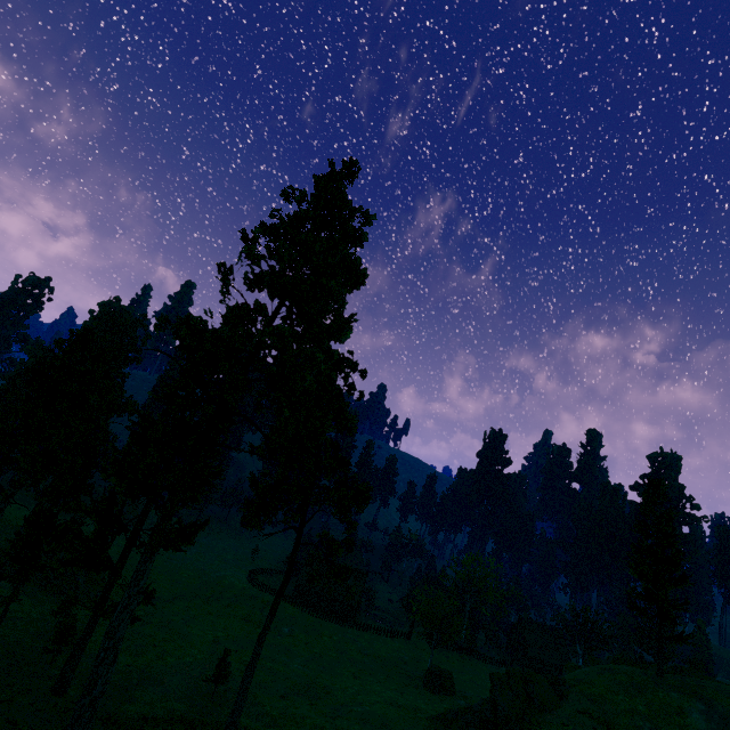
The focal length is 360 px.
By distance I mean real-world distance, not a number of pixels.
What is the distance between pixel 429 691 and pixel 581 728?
79.7 feet

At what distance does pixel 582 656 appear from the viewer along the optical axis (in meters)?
68.2

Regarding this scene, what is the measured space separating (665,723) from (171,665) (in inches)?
1623

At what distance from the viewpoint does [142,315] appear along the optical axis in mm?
61656

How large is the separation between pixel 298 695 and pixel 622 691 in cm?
2842

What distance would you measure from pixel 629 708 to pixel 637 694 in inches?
82.3

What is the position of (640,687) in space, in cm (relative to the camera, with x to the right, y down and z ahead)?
(2206, 2581, 2923)

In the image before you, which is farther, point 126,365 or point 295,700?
point 126,365

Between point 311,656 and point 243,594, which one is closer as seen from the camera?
point 311,656

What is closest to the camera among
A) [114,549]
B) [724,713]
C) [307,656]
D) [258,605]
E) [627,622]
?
[724,713]

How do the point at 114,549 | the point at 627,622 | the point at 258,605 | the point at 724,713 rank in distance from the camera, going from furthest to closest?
the point at 627,622 → the point at 114,549 → the point at 258,605 → the point at 724,713

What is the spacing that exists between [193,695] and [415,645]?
41.5 meters

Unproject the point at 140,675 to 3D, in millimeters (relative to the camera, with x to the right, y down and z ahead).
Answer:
(-19708, 27330, 32094)

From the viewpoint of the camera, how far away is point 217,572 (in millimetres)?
66125

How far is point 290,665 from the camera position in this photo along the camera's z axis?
41.6 m

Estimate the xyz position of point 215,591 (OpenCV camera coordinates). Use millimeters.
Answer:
(-22756, 34350, 55375)

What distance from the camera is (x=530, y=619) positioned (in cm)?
7169

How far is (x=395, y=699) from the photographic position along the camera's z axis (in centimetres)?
3744

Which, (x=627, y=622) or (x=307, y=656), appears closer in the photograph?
(x=307, y=656)

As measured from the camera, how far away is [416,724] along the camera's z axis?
29250 mm

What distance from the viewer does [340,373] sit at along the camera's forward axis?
32.7 metres

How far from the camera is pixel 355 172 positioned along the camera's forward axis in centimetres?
3012

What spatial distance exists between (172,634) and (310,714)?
19127 millimetres
